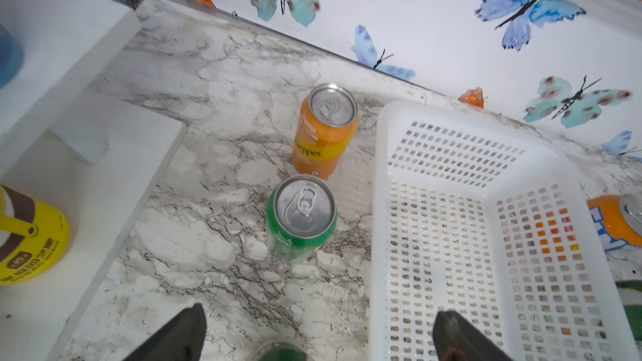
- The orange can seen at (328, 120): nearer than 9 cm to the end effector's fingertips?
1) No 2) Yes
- 1
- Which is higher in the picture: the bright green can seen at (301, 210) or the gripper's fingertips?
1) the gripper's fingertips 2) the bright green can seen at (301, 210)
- 2
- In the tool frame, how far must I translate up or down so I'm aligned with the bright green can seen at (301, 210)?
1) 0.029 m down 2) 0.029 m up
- 1
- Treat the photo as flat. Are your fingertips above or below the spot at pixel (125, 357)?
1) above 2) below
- 1
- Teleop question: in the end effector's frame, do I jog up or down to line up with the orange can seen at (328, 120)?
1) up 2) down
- 1
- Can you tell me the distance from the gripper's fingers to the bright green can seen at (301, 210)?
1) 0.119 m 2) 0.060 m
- 1
